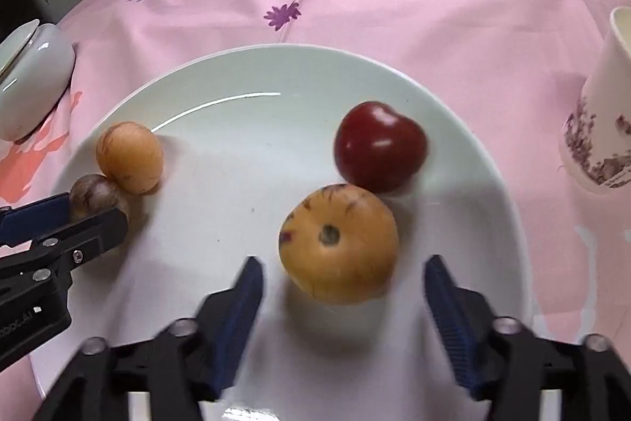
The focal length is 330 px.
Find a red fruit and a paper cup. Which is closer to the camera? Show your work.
Red fruit: at (381, 147), depth ≈ 13.3 cm
Paper cup: at (621, 115), depth ≈ 10.2 cm
Compare the depths: 10.2 < 13.3
Answer: paper cup
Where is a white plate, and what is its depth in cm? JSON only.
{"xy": [345, 420], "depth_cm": 10.9}
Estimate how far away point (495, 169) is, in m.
0.127
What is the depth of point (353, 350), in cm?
12.4
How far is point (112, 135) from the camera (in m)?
0.139
